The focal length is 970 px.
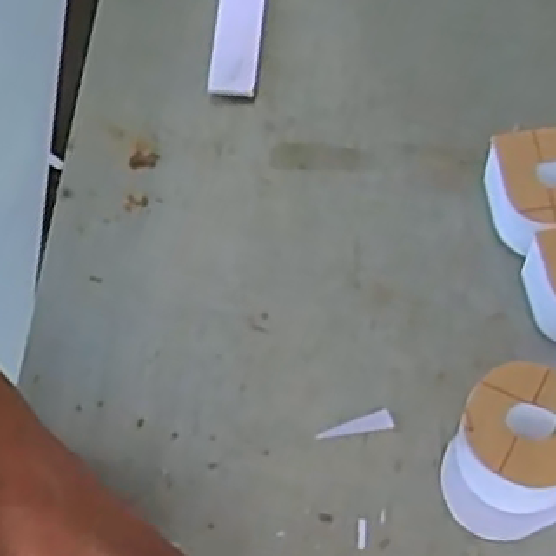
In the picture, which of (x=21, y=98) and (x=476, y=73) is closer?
(x=476, y=73)

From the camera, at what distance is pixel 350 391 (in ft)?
1.68

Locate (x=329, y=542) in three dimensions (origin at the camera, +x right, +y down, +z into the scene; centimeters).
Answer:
(2.6, 13.3, 47.7)

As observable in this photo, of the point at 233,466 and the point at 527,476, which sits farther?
the point at 233,466

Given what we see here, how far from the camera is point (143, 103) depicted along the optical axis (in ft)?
1.98

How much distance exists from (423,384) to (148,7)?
31.1cm

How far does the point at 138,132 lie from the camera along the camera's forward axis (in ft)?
1.94

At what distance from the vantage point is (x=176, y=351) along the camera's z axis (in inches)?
20.90

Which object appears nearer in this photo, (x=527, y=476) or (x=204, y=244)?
(x=527, y=476)

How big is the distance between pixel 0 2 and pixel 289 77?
115.5cm

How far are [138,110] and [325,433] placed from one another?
0.23 metres

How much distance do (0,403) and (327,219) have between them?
0.985 feet

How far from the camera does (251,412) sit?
1.679ft

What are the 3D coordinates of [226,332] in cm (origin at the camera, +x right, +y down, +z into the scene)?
(-2.8, 3.0, 53.4)

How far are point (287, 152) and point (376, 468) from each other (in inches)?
7.88

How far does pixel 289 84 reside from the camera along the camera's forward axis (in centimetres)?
61.2

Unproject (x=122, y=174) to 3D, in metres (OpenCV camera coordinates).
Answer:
(-0.091, -0.060, 0.583)

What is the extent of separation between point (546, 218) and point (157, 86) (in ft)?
0.83

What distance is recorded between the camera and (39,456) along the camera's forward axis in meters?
0.29

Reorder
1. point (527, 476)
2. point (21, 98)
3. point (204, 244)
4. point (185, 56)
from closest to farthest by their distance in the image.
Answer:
point (527, 476) < point (204, 244) < point (185, 56) < point (21, 98)

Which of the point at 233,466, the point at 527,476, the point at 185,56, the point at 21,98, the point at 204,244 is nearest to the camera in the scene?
the point at 527,476

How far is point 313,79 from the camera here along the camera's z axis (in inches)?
24.02

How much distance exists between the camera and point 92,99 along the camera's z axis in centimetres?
60.3
